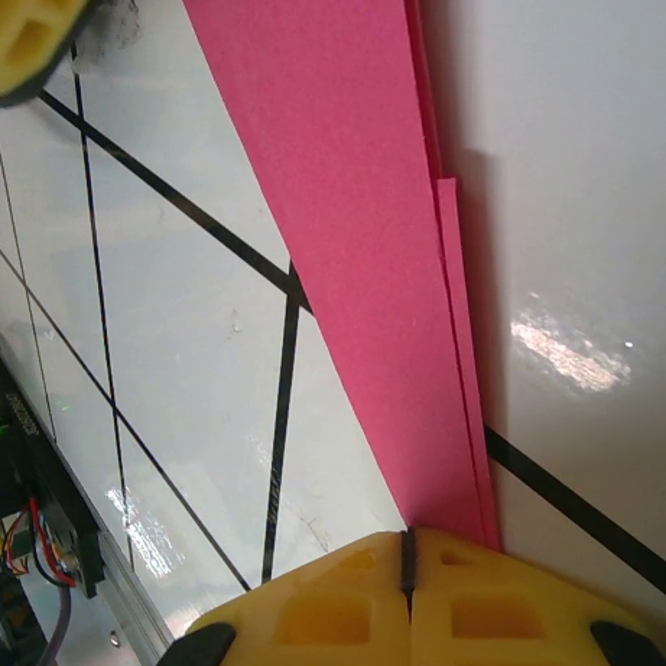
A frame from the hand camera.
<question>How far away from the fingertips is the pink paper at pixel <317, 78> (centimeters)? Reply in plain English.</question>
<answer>My estimate: 7.5 centimetres.</answer>
